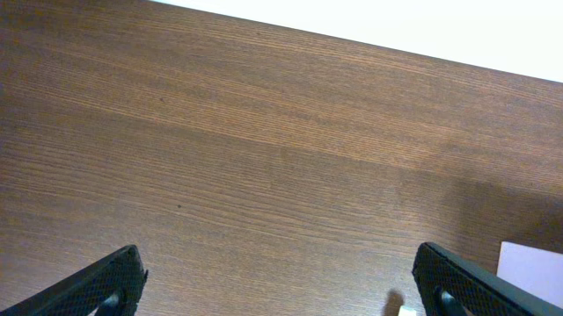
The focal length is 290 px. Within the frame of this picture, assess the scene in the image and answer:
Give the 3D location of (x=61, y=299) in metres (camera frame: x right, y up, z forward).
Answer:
(-0.048, -0.031, 0.062)

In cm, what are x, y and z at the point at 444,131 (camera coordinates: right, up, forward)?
(20.2, 3.5, 35.4)

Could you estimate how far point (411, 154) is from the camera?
349 millimetres

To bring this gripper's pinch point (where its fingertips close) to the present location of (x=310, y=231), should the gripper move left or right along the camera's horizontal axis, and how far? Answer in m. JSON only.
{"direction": "right", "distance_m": 0.034}

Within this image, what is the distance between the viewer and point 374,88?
1.169 ft

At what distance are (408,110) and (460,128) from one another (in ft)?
0.228

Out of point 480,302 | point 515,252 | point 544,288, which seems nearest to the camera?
point 480,302

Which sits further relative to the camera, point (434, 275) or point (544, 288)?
point (544, 288)

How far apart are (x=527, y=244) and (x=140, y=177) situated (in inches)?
18.47

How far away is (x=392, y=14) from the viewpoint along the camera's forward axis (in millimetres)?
326

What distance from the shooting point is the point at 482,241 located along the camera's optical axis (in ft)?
1.117

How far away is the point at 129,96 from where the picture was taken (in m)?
0.342

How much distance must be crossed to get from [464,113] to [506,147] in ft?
0.217

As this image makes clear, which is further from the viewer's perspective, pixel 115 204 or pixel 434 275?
pixel 115 204

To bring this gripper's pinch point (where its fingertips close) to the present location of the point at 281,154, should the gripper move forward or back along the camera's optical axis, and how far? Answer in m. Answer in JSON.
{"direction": "forward", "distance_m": 0.247}

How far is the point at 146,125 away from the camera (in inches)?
13.36

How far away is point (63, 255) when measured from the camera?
31.9 centimetres

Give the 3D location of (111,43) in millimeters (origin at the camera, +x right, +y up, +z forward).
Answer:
(-211, 143, 348)

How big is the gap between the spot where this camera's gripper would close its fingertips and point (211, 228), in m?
0.252

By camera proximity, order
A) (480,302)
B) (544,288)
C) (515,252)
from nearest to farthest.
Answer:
(480,302) → (544,288) → (515,252)

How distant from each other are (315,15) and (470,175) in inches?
10.73

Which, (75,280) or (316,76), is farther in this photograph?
(316,76)

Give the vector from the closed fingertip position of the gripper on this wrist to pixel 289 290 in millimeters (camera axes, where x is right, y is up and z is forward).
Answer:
(9, -117, 230)

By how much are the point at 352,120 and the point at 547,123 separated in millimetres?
253

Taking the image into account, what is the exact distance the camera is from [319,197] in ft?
1.110

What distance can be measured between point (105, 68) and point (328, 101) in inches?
10.85

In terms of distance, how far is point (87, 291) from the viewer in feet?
0.227
